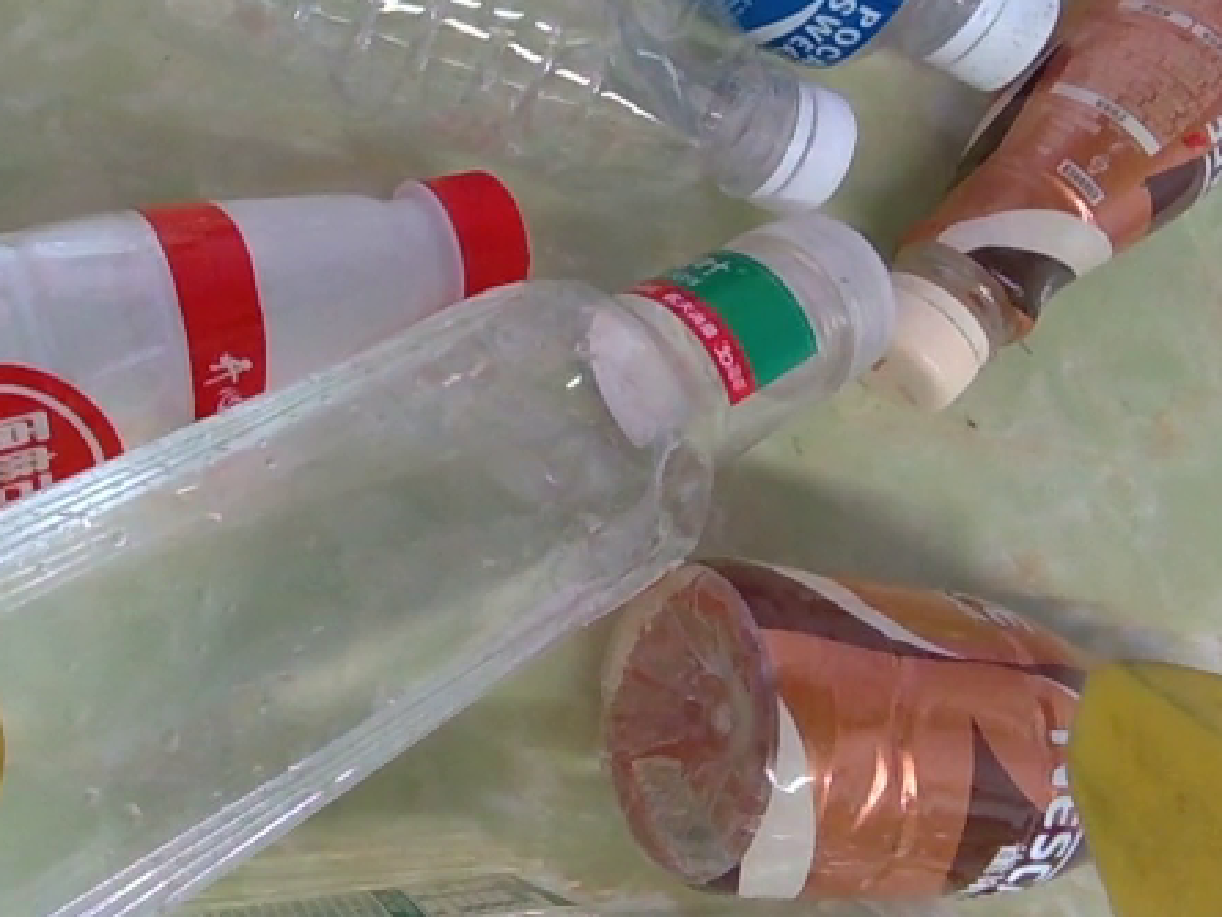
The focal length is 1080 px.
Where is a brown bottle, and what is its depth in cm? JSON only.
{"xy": [849, 734], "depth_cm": 17.8}
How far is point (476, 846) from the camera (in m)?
0.21
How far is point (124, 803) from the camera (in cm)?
13.6
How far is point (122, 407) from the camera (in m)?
0.17
